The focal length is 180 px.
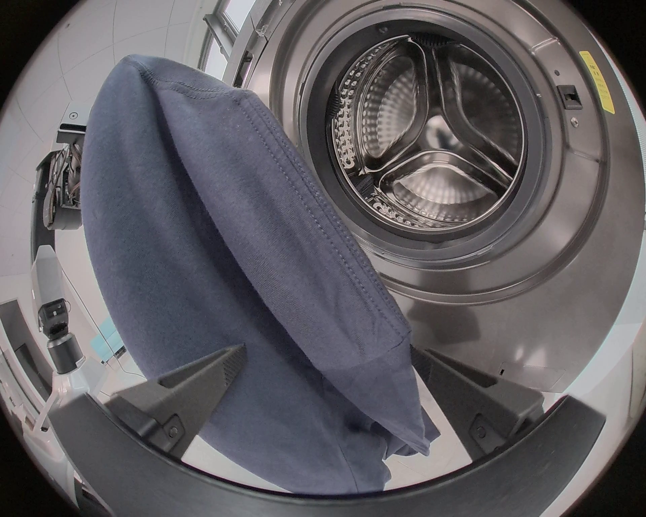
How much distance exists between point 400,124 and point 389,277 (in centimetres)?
39.2

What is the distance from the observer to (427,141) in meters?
0.339

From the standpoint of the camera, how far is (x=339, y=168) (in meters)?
0.320

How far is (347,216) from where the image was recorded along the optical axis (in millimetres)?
298

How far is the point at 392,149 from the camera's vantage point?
1.394 ft

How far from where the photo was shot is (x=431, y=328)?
0.909 feet

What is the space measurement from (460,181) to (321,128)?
1.161 feet

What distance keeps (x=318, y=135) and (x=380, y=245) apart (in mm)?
213

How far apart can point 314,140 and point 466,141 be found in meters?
0.340

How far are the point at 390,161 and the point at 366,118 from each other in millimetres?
142

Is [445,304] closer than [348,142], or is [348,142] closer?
[445,304]

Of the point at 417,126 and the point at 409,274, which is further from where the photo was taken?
the point at 417,126

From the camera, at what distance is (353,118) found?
0.413 m

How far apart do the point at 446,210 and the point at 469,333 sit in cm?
32.0

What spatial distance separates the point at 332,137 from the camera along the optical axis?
0.291 meters

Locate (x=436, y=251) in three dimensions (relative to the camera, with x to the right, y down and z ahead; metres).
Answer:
(0.149, -0.009, 0.206)

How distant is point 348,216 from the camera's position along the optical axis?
0.301 meters

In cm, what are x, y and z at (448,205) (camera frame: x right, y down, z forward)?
(32.9, -13.9, 38.9)

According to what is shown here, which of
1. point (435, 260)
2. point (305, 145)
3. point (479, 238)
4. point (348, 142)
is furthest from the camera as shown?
point (348, 142)

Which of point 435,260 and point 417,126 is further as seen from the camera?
point 417,126

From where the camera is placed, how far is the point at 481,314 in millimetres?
188

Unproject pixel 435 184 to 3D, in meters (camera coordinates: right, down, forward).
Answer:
(0.298, -0.196, 0.397)

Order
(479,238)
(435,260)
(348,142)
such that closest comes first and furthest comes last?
(479,238) < (435,260) < (348,142)
